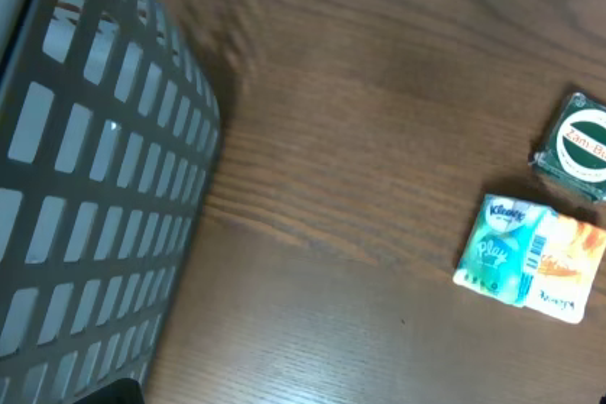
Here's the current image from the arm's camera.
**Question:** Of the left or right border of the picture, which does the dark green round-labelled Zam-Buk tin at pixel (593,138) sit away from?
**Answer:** left

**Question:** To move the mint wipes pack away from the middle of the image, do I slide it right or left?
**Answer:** right

